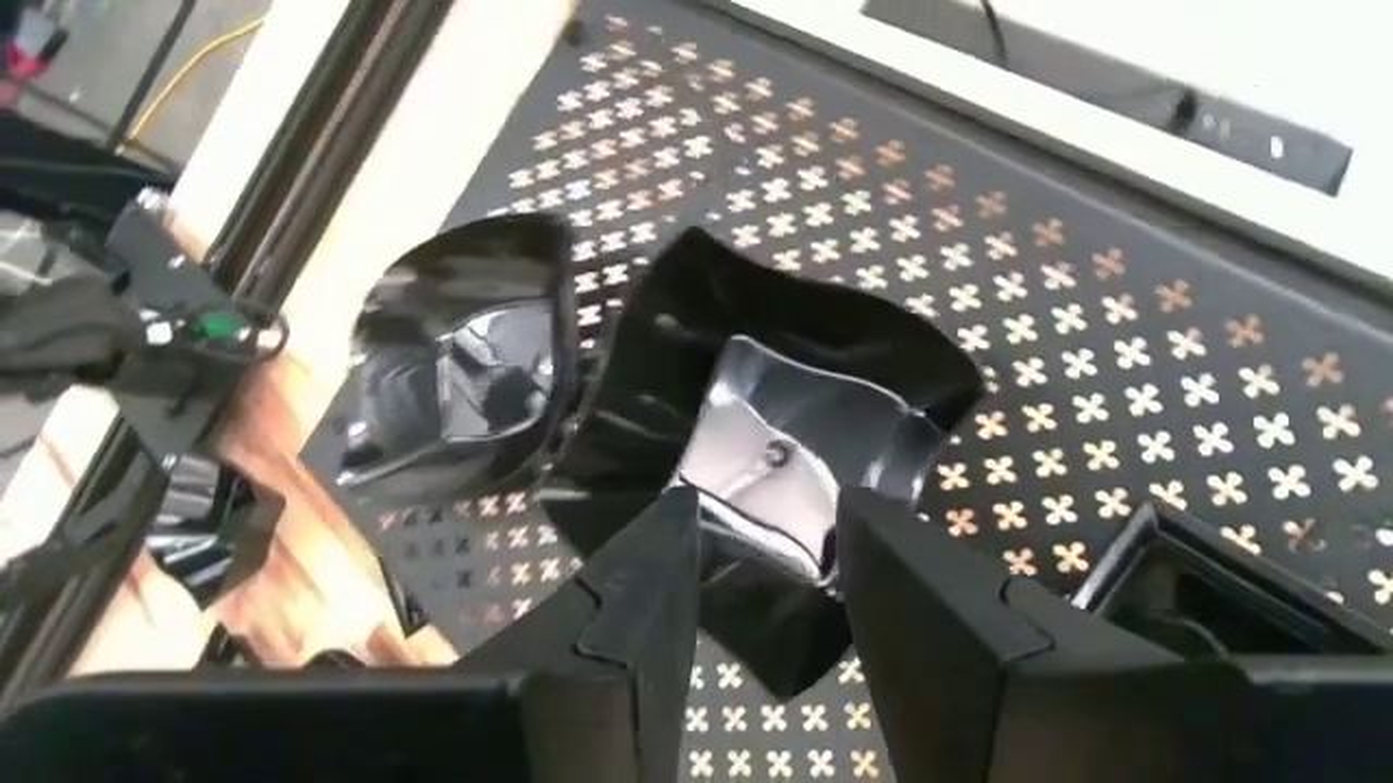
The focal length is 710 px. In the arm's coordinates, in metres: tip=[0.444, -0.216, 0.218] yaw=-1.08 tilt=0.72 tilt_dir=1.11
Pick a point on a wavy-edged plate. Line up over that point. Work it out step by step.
Wavy-edged plate: at (762, 436)
Going straight down, the gripper lands at: (896, 523)
Offset right in the image: about -0.025 m
Offset up in the image: about 0.020 m
Image right, in the arm's axes = (cos(yaw), sin(yaw)) = (cos(-1.08), sin(-1.08)) = (0.471, -0.882)
Image up, in the arm's axes = (-sin(yaw), cos(yaw)) = (0.882, 0.471)
Move = offset right * image right + offset up * image up = -0.025 * (0.471, -0.882) + 0.020 * (0.882, 0.471) = (0.006, 0.031) m
Target = tip + move = (0.444, -0.216) + (0.006, 0.031) = (0.450, -0.185) m
Distance to move = sqrt(0.006^2 + 0.031^2) = 0.032 m
Lined up before moving (within 0.02 m)? 0.032 >= 0.02, so no
